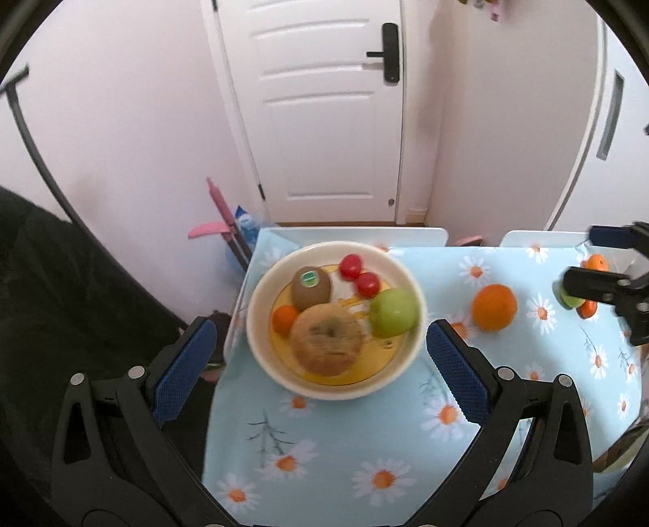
[request] Estimate how far from the lens the big orange near x=494, y=307 is.
[reply] Around 23 centimeters.
[request] Q: distance between the big orange near x=494, y=307 and the brown apple near x=327, y=345?
[reply] Around 19 centimeters.
[request] please estimate depth for the green apple near x=394, y=312
[reply] Around 23 centimeters.
[request] Pixel x=203, y=252 or the kiwi near x=311, y=287: which one is farther away from the camera?
[reply] Pixel x=203, y=252.
[request] Give the 3D distance separating the kiwi near x=311, y=287 and pixel x=203, y=252.
[reply] Around 79 centimeters.
[request] whether the table near x=365, y=446 is farther from the viewer than the cream bowl near x=260, y=324
Reply YES or NO.
[reply] NO.
